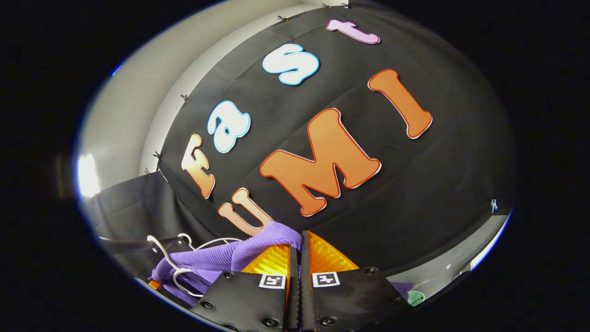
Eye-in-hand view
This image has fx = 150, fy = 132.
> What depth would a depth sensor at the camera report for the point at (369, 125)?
about 0.453 m
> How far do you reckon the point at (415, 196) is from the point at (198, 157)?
about 1.044 m
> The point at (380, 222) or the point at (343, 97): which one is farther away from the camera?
the point at (380, 222)
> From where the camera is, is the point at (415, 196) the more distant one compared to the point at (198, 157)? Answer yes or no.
no
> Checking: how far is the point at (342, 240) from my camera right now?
about 0.589 m
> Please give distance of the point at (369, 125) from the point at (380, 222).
about 0.457 m
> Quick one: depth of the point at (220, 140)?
about 0.601 m
